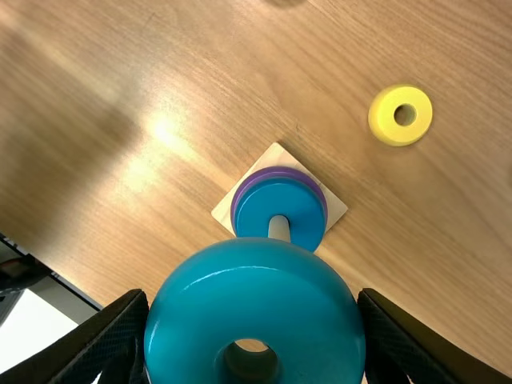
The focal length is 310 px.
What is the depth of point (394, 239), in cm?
28.2
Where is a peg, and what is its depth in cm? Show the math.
Location: (279, 228)
Edges: (269, 229), (289, 229)
Span in pixels = 289 − 269 = 20 px
Real span ≈ 1.3 cm
Distance from the camera = focal length × real span / span in pixels = 310 × 1.3 / 20 = 20.1 cm
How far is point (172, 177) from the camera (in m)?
0.284
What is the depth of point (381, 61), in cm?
25.4
